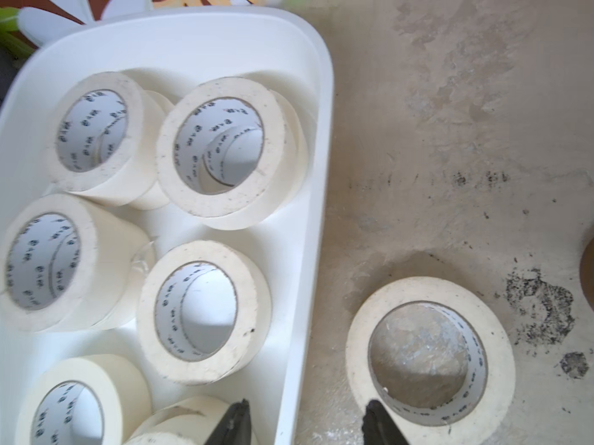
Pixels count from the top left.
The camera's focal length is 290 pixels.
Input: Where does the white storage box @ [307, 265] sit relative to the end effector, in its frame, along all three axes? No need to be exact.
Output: Right by 0 centimeters, up by 0 centimeters and forward by 10 centimeters
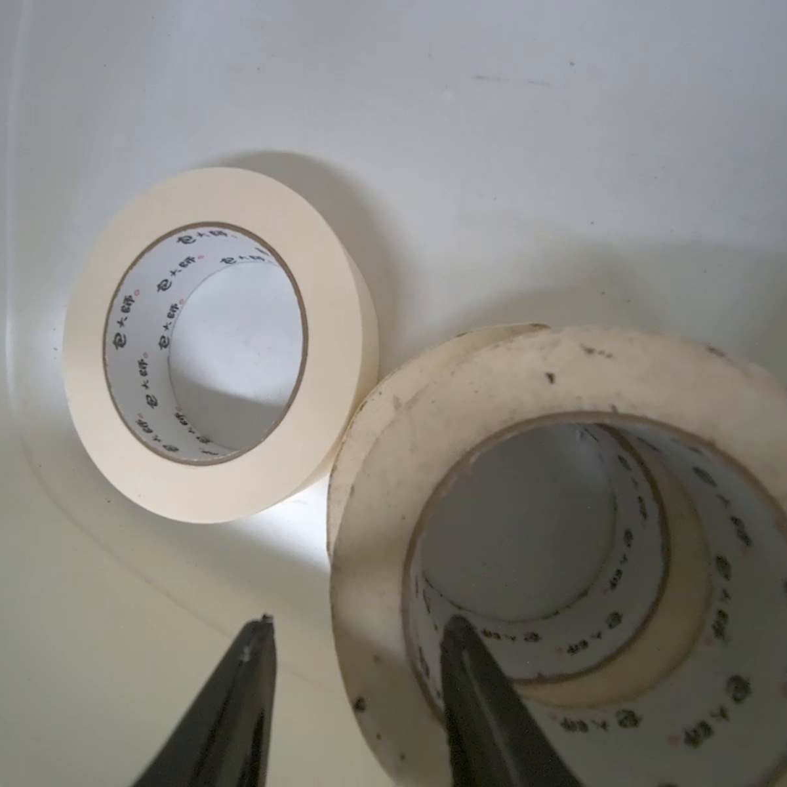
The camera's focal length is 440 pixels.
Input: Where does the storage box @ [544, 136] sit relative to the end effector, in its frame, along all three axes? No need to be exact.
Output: Right by 7 centimeters, up by 9 centimeters and forward by 13 centimeters
